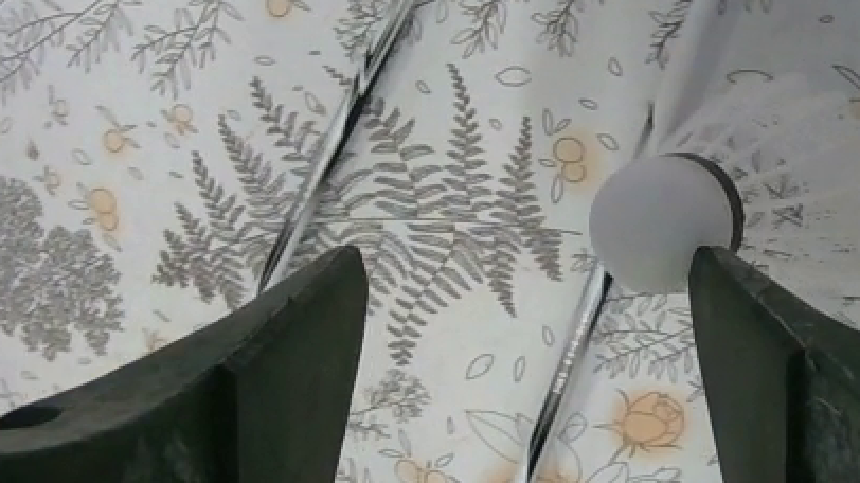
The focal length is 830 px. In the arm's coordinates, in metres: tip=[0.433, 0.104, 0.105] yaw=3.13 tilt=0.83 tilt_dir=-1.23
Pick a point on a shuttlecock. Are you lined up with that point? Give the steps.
Shuttlecock: pixel (664, 227)
Where the gripper would land if lowered straight down: (640, 196)
Gap right in the image ≈ 0.020 m
Gap up in the image ≈ 0.003 m
Image right, in the arm's axes = (cos(yaw), sin(yaw)) = (cos(3.13), sin(3.13)) = (-1.000, 0.012)
Image up, in the arm's axes = (-sin(yaw), cos(yaw)) = (-0.012, -1.000)
Move = gap right * image right + gap up * image up = 0.020 * (-1.000, 0.012) + 0.003 * (-0.012, -1.000) = (-0.020, -0.003) m
Goal = tip + move = (0.433, 0.104) + (-0.020, -0.003) = (0.413, 0.101) m
Distance to move = sqrt((-0.020)^2 + (-0.003)^2) = 0.02022 m
Lined up (within 0.02 m)? 0.02022 >= 0.02, so no
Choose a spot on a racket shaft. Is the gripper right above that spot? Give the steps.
Racket shaft: pixel (704, 5)
Where the gripper would land if lowered straight down: (640, 196)
Gap right in the image ≈ 0.019 m
Gap up in the image ≈ 0.051 m
Image right, in the arm's axes = (cos(yaw), sin(yaw)) = (cos(3.13), sin(3.13)) = (-1.000, 0.012)
Image up, in the arm's axes = (-sin(yaw), cos(yaw)) = (-0.012, -1.000)
Move = gap right * image right + gap up * image up = 0.019 * (-1.000, 0.012) + 0.051 * (-0.012, -1.000) = (-0.020, -0.051) m
Goal = tip + move = (0.433, 0.104) + (-0.020, -0.051) = (0.413, 0.053) m
Distance to move = sqrt((-0.020)^2 + (-0.051)^2) = 0.055 m
Lined up (within 0.02 m)? 0.055 >= 0.02, so no
